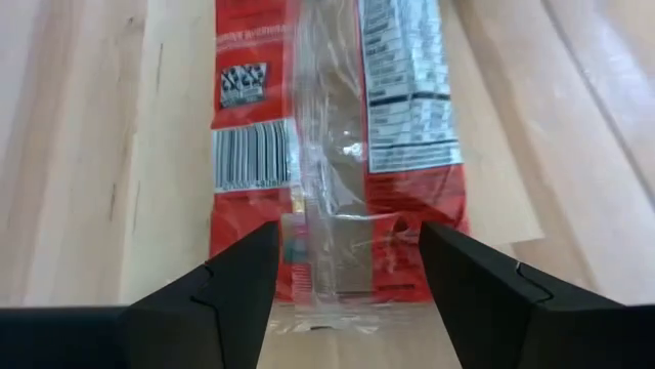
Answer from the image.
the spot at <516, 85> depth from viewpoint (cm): 15.6
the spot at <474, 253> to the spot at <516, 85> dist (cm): 11.3
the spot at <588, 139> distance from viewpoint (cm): 14.2
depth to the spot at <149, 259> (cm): 14.4
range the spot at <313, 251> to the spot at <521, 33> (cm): 15.2
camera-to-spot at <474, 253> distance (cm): 7.9
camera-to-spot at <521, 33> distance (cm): 16.7
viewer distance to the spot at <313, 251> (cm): 11.6
